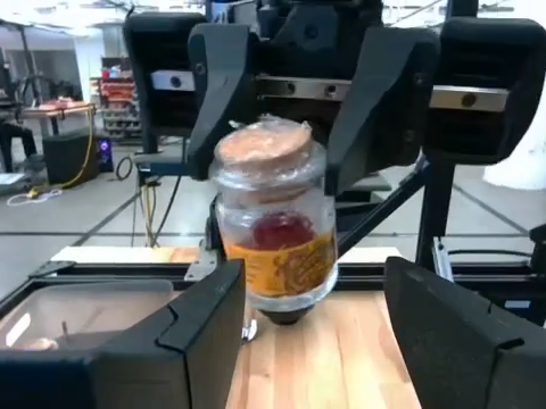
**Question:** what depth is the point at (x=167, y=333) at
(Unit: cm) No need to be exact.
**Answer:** 6

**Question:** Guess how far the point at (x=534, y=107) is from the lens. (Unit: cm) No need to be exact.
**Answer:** 15

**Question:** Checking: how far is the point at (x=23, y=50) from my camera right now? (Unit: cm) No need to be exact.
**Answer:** 504

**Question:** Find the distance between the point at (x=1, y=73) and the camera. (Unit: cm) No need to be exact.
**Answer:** 447

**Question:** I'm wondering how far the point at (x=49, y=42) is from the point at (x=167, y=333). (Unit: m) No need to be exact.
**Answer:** 6.39

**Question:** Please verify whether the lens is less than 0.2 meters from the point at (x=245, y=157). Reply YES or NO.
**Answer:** YES

